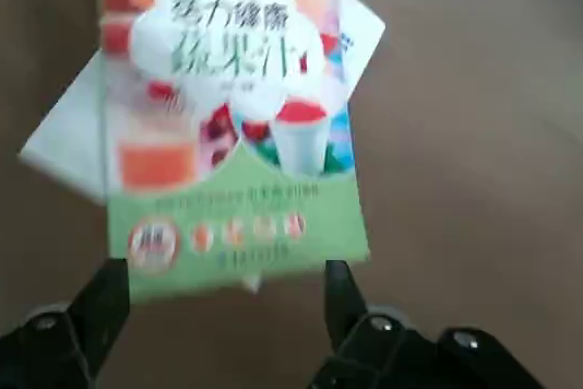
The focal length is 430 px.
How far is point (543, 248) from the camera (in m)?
0.483
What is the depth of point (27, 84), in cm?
28.9
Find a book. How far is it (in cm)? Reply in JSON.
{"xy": [229, 156], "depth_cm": 28.1}
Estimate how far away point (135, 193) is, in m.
0.255
